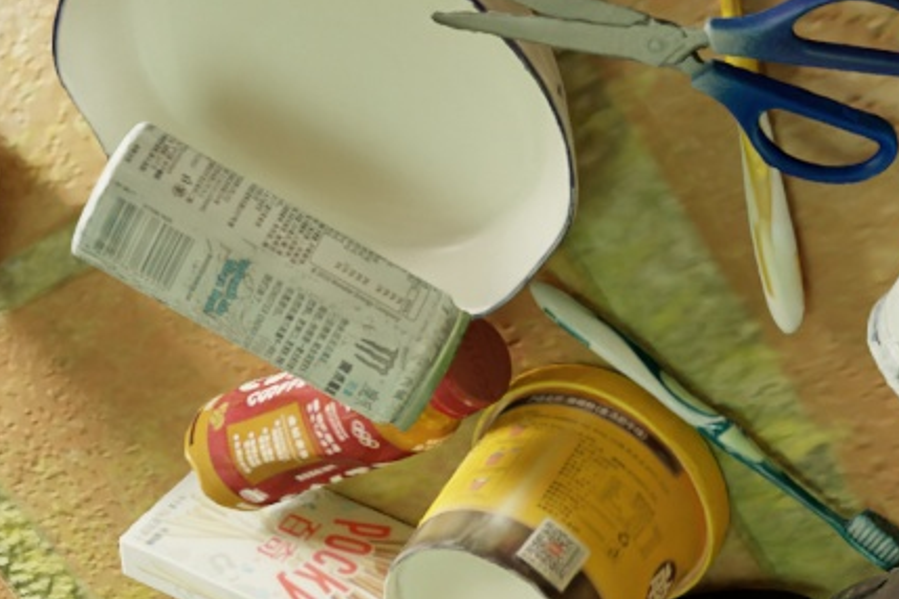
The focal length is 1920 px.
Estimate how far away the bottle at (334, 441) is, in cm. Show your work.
Edge pixels: (190, 464), (510, 355)
Real size ≈ 15.0 cm
Apparent size = √((510 - 190)² + (464 - 355)²) = 338 px
Distance from the camera = focal length · real size / apparent size = 1920 · 15.0 / 338 = 85.2 cm
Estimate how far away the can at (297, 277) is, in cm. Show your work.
Edge pixels: (98, 179), (445, 372)
Real size ≈ 15.3 cm
Apparent size = √((445 - 98)² + (372 - 179)²) = 397 px
Distance from the camera = focal length · real size / apparent size = 1920 · 15.3 / 397 = 74.0 cm
